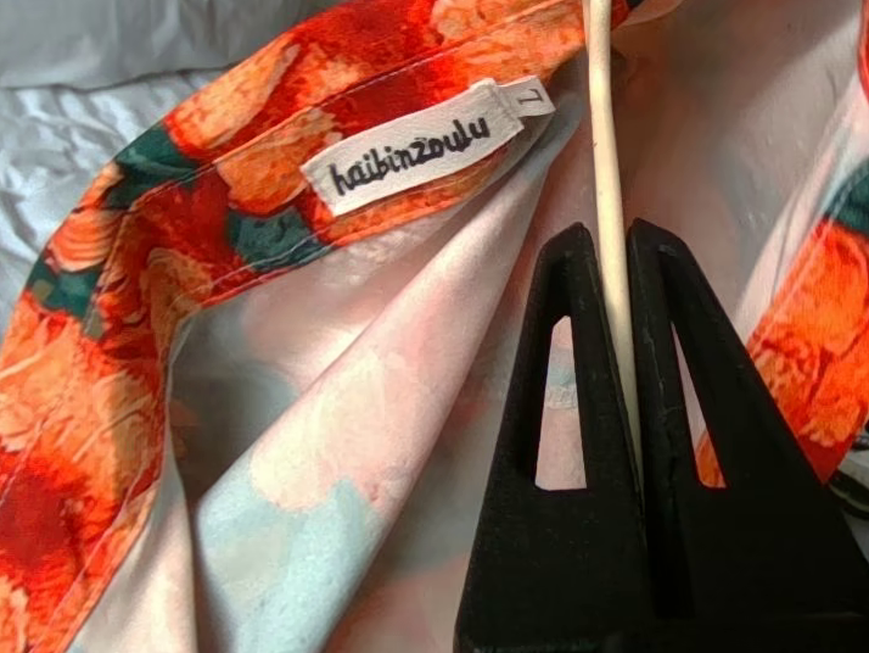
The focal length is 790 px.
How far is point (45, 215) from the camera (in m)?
0.584
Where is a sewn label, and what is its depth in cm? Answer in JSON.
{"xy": [420, 146], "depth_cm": 16.7}
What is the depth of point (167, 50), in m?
0.822
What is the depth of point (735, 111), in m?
0.166
